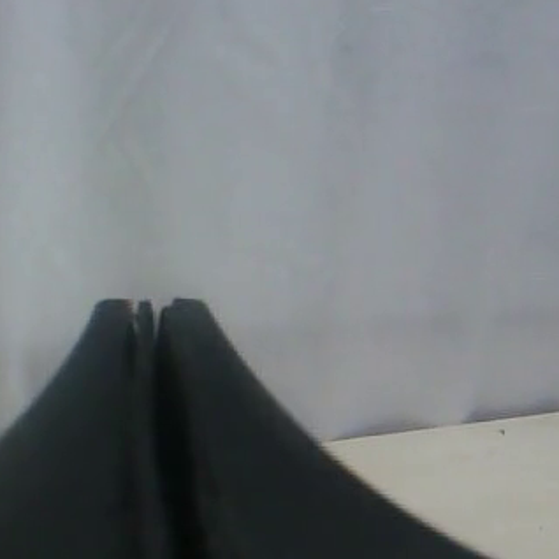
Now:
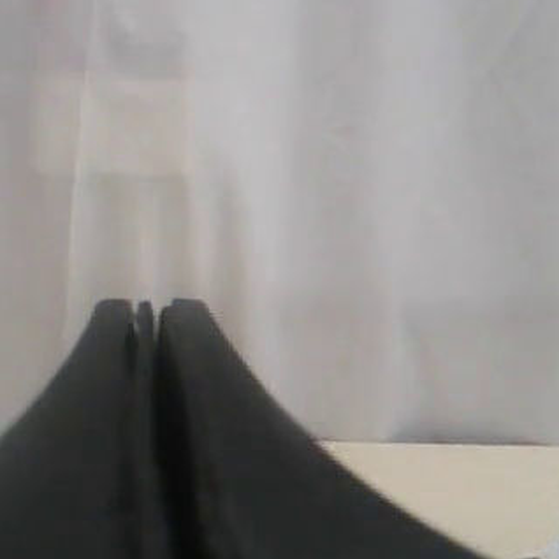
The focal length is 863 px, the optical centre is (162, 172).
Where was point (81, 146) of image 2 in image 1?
out of view
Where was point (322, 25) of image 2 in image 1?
out of view
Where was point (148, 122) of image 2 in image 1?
out of view
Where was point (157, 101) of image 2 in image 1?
out of view
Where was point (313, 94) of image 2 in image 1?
out of view
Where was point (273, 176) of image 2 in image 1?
out of view
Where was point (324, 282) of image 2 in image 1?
out of view
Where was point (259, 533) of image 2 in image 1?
on the gripper
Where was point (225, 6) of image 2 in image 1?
out of view
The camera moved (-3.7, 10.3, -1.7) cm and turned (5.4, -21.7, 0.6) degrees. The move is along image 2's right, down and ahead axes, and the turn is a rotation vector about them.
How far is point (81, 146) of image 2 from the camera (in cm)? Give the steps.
In image 1: out of view, so can't triangulate
Depth by eye ≈ 63.7 cm
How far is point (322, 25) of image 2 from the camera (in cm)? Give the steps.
In image 1: out of view, so can't triangulate
Depth by eye ≈ 64.3 cm
